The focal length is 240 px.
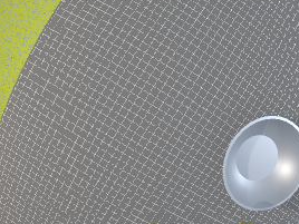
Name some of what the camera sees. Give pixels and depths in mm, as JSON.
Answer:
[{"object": "bowl", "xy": [264, 163], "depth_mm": 264}]

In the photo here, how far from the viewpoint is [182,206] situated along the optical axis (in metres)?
0.272

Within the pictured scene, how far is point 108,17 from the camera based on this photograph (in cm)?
25.3

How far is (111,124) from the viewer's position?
0.263 m

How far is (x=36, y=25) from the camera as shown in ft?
2.783

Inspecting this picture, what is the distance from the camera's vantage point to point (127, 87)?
0.260m

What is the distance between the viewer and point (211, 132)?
264mm

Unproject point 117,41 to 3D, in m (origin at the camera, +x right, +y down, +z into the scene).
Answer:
(-0.035, -0.077, 0.256)

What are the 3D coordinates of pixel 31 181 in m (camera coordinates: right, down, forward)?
(-0.149, 0.082, 0.268)

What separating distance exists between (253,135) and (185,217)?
0.427ft

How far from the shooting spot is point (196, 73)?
25.9cm

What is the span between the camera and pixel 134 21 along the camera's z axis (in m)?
0.254
